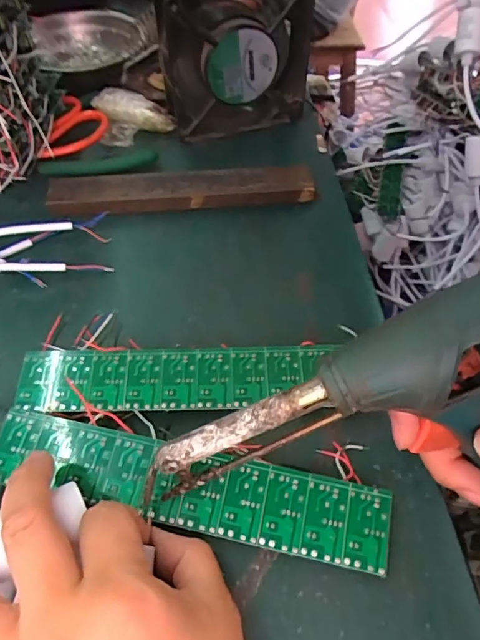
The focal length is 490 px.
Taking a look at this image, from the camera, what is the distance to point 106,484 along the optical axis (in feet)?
0.803

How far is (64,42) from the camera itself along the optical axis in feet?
1.695

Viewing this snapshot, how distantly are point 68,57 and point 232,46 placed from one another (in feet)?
0.759

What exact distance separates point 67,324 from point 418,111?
0.567 metres

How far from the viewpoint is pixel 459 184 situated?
2.195ft

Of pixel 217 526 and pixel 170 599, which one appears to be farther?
pixel 217 526

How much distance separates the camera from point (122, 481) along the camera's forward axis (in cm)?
24.6

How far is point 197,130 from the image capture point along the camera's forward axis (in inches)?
17.10

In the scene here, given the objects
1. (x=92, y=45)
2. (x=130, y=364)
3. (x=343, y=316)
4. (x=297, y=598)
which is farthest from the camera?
(x=92, y=45)

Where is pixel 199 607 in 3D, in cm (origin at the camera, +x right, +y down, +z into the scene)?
(-1.6, 11.1, 18.8)

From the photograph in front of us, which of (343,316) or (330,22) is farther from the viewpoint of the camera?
(330,22)

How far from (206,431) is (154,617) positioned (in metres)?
0.072

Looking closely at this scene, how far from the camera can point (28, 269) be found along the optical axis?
33.3cm

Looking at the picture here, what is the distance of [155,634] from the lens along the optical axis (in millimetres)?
162

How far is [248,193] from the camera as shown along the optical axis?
378 mm

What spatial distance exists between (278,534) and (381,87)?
74.8 centimetres

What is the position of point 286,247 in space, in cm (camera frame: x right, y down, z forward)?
(3.5, -5.4, 36.4)

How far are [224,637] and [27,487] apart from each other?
3.79 inches

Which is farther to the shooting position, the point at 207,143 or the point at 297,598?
the point at 207,143

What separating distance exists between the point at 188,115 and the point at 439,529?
0.362m

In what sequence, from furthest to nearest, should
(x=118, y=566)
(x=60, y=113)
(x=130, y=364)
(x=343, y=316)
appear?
(x=60, y=113) → (x=343, y=316) → (x=130, y=364) → (x=118, y=566)

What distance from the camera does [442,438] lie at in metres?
0.225

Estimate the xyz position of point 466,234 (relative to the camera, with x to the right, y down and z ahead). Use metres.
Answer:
(0.309, -0.117, 0.665)
